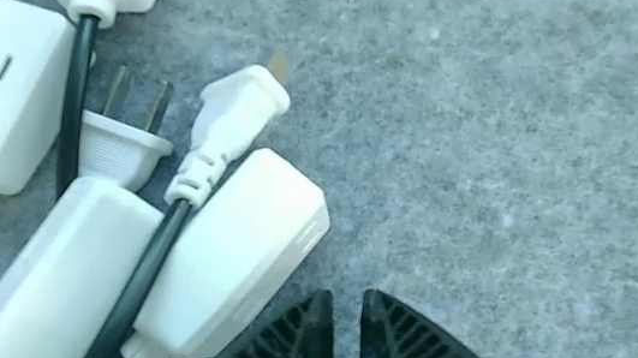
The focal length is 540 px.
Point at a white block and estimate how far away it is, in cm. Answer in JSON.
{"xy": [227, 257], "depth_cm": 11.6}
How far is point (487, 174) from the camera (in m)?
0.151
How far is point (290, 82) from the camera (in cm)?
15.8
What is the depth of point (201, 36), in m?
0.161
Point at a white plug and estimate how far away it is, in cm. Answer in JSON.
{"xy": [233, 107], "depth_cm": 13.2}
